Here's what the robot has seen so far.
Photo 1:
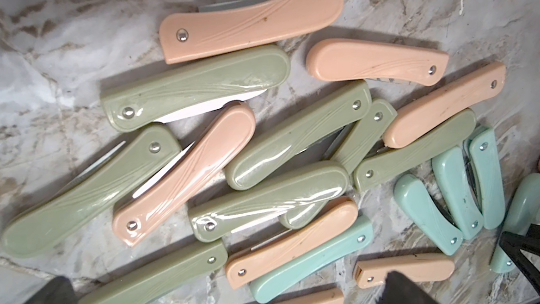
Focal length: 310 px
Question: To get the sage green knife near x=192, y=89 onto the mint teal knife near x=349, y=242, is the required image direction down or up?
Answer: Down.

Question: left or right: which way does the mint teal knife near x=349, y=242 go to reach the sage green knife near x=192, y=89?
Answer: Left.

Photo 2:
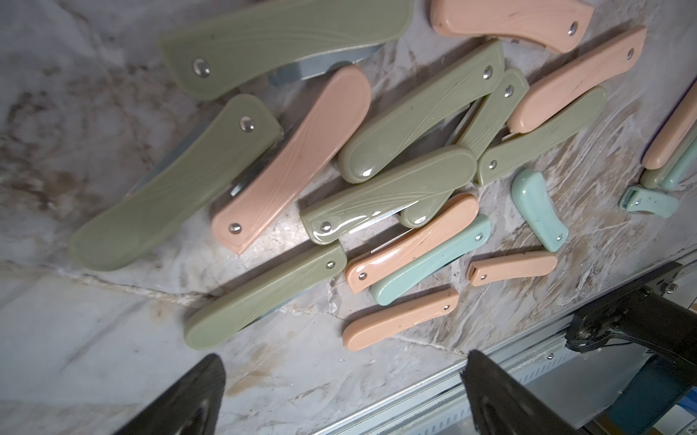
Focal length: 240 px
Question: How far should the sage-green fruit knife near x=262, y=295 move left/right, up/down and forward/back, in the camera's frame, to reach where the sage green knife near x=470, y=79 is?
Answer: Right by 10.8 cm, up by 10.5 cm, back by 1.3 cm.

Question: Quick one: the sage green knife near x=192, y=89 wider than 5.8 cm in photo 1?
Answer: No.

